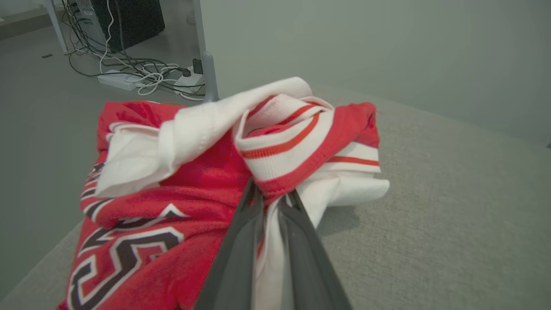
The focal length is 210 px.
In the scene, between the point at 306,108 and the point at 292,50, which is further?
the point at 292,50

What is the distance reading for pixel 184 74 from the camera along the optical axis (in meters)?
1.056

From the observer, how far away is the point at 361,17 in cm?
46.8

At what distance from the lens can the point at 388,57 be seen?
0.499 meters

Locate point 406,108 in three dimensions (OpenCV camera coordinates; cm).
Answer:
(16.9, -7.4, 27.0)

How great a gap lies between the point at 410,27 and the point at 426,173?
1.423ft

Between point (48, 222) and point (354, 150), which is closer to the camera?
point (354, 150)

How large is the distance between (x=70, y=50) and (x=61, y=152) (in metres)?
0.978

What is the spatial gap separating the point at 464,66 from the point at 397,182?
0.481 meters

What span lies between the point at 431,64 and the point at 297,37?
328 mm

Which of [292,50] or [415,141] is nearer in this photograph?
[415,141]

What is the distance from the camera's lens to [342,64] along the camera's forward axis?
1.810 feet

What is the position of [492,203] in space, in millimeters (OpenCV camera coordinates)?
(175, 31, 164)

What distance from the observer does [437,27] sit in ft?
1.395

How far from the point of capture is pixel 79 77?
1043 millimetres

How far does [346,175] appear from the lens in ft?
0.395

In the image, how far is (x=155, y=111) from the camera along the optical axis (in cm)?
16.4

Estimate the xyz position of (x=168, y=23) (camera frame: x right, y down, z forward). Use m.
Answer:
(-0.902, -1.199, 1.722)

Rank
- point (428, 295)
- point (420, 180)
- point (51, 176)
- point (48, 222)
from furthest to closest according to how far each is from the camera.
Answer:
1. point (51, 176)
2. point (48, 222)
3. point (420, 180)
4. point (428, 295)

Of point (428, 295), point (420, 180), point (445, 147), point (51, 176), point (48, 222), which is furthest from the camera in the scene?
point (51, 176)

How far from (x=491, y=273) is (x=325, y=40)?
22.01 inches

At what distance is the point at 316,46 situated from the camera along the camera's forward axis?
546 millimetres

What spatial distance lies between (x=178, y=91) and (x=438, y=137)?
1022 mm
